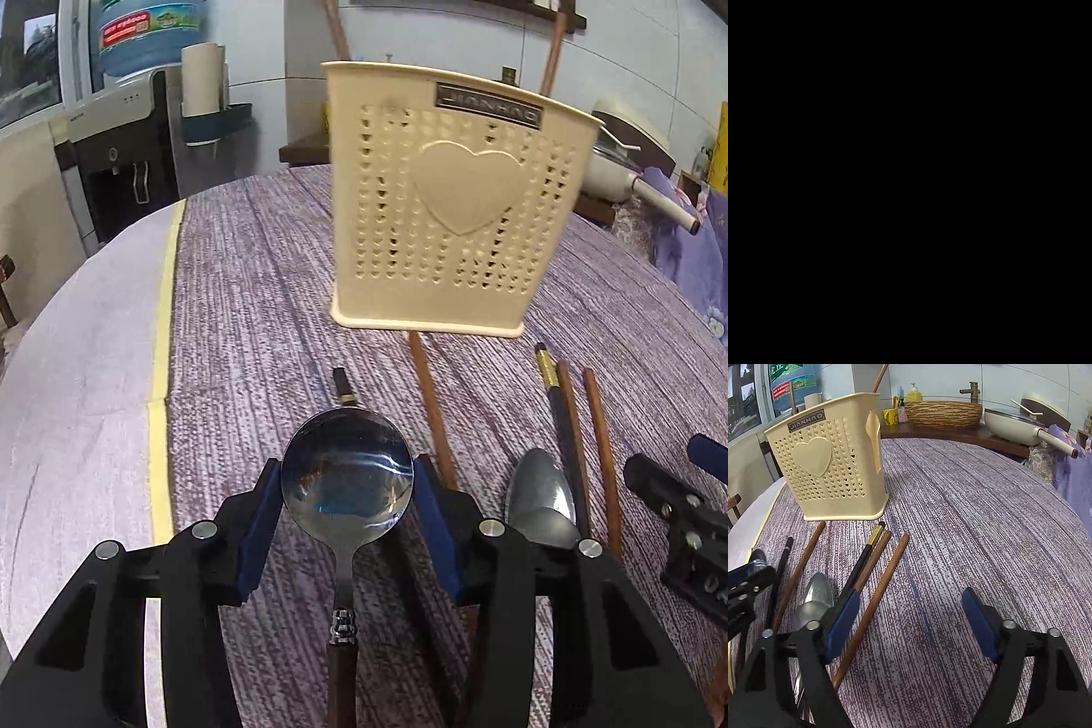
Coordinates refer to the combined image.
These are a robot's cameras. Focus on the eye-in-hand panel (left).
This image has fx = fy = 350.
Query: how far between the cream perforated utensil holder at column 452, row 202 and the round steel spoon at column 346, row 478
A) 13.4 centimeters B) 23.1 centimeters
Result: A)
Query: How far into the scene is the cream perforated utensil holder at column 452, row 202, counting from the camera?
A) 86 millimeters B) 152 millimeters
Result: B)
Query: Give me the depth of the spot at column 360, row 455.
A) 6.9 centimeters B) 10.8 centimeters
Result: B)
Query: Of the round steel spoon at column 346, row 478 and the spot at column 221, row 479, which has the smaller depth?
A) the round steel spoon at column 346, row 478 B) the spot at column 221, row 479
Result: A)
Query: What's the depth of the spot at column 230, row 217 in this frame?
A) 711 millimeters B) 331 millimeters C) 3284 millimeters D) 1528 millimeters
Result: B)
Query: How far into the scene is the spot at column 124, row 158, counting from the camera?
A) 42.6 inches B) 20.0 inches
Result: B)
